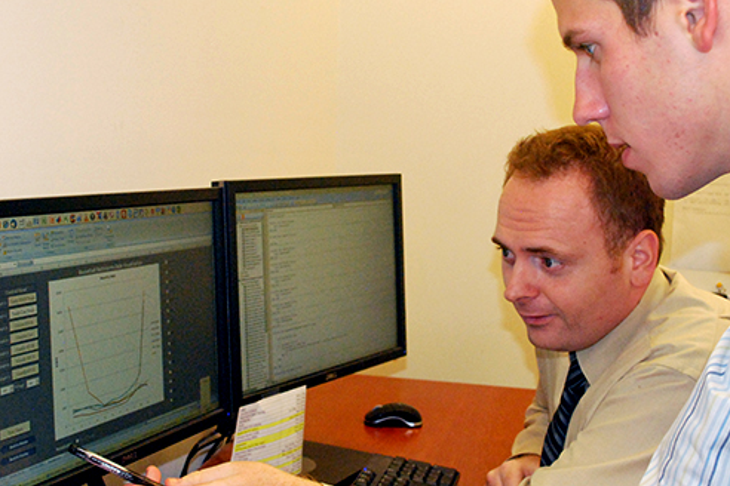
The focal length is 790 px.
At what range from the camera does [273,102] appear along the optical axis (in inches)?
74.8

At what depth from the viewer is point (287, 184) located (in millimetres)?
1328

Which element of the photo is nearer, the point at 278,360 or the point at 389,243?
the point at 278,360

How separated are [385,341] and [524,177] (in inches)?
18.9

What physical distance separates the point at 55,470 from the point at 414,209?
146cm

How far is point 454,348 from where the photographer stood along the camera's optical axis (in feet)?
7.49

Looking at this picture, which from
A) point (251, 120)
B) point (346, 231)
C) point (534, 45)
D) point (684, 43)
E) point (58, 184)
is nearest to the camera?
point (684, 43)

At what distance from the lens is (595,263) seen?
1.26 meters

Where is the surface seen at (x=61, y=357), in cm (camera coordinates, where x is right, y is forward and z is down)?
(-37, 97, 14)

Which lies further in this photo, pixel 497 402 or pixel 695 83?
pixel 497 402

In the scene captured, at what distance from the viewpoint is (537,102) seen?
2156mm

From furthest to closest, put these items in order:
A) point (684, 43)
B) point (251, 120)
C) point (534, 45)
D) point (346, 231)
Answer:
point (534, 45)
point (251, 120)
point (346, 231)
point (684, 43)

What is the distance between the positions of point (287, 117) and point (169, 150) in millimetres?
551

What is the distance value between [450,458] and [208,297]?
0.59 m

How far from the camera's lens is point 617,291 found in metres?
1.28

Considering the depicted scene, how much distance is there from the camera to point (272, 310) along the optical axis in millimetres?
1326

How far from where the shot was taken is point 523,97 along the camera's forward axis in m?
2.17

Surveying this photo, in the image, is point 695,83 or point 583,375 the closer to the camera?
point 695,83

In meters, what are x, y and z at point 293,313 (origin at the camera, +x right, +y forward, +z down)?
(-0.12, 1.36, 0.12)

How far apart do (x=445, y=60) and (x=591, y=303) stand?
1.12m

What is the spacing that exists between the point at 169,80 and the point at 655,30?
3.22ft

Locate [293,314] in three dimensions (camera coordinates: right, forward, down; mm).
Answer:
(-124, 1365, 124)

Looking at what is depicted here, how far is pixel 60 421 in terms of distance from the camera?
3.19 feet
